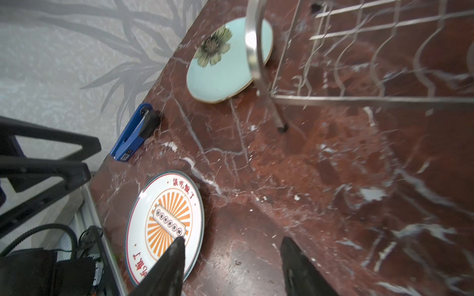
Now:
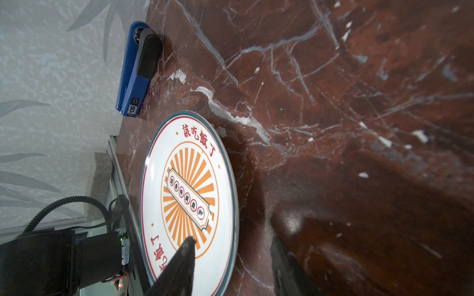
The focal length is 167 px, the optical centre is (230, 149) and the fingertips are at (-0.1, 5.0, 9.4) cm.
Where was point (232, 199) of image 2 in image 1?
[201, 222]
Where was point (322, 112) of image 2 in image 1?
[241, 185]
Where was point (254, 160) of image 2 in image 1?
[213, 202]
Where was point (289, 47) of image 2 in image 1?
[232, 155]
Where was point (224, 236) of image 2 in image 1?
[195, 242]
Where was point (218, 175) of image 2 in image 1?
[193, 209]
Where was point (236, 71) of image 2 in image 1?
[209, 157]
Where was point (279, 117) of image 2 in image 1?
[226, 184]
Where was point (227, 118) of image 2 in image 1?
[201, 179]
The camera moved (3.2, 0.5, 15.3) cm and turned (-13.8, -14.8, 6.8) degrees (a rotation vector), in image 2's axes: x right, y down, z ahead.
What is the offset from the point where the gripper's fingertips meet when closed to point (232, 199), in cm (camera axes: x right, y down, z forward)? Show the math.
Match in image 1: (201, 222)
Lens distortion: small, but non-square pixels can throw off triangulation
Depth by eye: about 11.8 cm
Right of the camera: about 0.1 cm
Down from the camera: about 3.3 cm
From the fingertips = (right, down, depth) - fingertips = (0.1, 3.3, 11.8) - (-0.1, 5.0, 9.4) = (0.2, -1.7, 2.4) cm
Between the fingers? no
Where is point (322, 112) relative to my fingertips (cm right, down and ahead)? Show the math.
Match in image 1: (241, 185)
Lens distortion: small
Without the rotation = (241, 185) rotated by (13.8, 14.8, -6.8) degrees = (287, 141)
Parallax in x = 287 - 322 = -35 px
Pixels from centre = 287 - 230 = 57 px
Depth = (focal length * move right - pixels from centre * move ahead) / parallax = (167 * 3.2 - 57 * 15.3) / (-35) = (534.4 - 872.1) / (-35) = -337.7 / (-35) = 9.6 cm
Right of the camera = (x - centre x) * depth / focal length = (322 - 230) * 9.6 / 167 = 5.3 cm
Down from the camera = (y - centre y) * depth / focal length = (112 - 149) * 9.6 / 167 = -2.1 cm
From the fingertips = (right, down, depth) - fingertips = (5.3, -2.1, 9.6) - (-0.1, 5.0, 9.4) = (5.4, -7.1, 0.2) cm
Between the fingers? no
